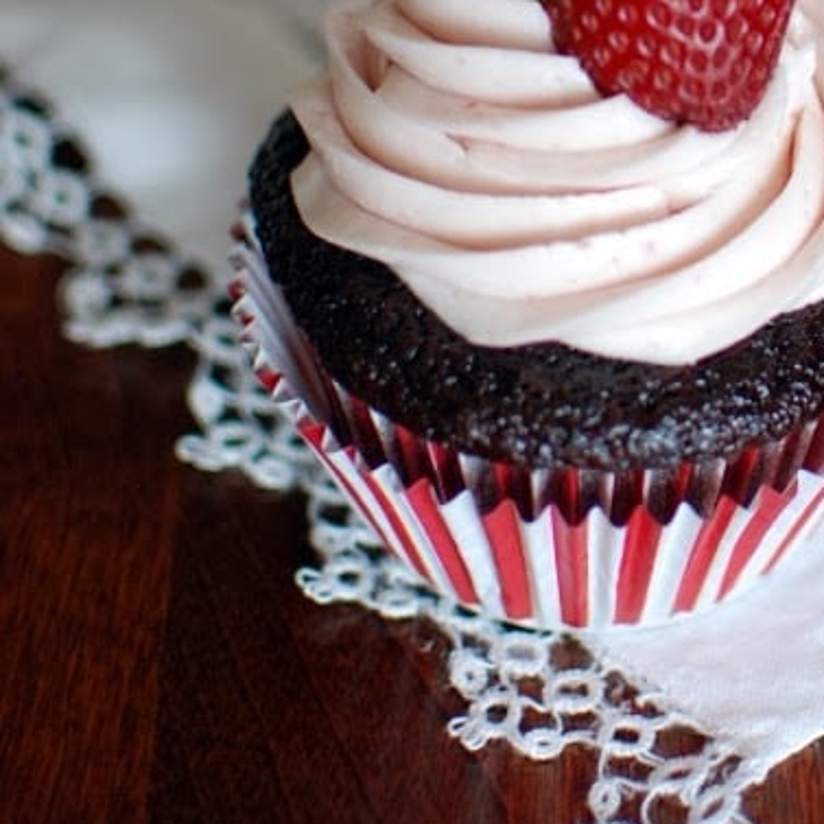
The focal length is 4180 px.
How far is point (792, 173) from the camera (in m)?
0.424
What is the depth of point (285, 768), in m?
0.420
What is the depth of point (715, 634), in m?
0.440
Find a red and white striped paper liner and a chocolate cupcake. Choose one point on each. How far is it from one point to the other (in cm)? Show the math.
Red and white striped paper liner: pixel (567, 514), depth ~ 41.9 cm
Chocolate cupcake: pixel (604, 232), depth ~ 41.2 cm
Gap in the image plane ~ 2.9 cm
Depth gap = 41.9 - 41.2 = 0.7 cm
Total distance = sqrt(gap in the image plane**2 + depth gap**2) = sqrt(2.9**2 + 0.7**2) = 3.0 cm
